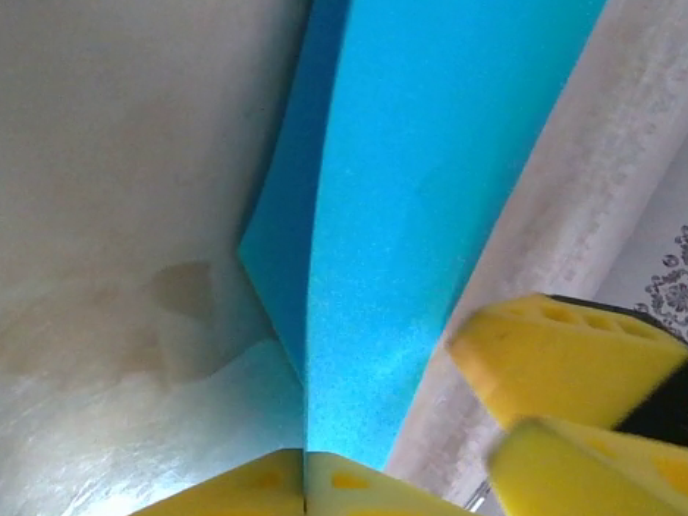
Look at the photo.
less depth (point 561,343 vs point 360,298): Point 360,298.
foreground pick, point 643,431 vs point 113,408: Point 113,408.
point 176,362 depth from viewpoint: 76mm.
d(point 360,298, point 561,343): 76mm.
point 649,469 depth value: 105mm.
